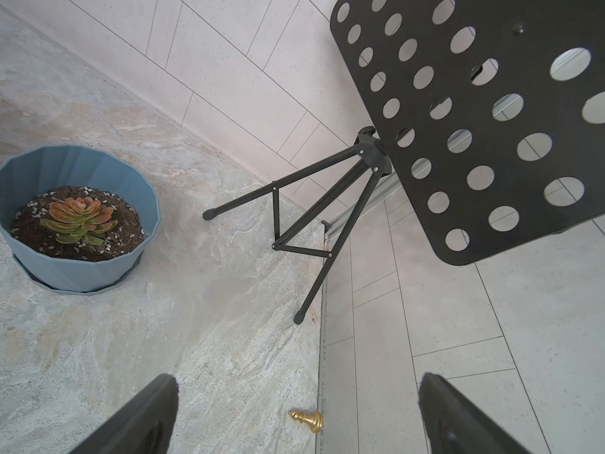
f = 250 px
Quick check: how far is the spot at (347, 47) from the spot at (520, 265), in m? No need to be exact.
0.38 meters
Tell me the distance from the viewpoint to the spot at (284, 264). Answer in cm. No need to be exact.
57 centimeters
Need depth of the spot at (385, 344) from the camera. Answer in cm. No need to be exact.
47 centimeters
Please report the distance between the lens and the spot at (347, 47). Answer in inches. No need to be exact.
15 inches
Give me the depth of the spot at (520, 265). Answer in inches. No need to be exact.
14 inches
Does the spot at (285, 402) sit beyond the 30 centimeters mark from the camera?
yes
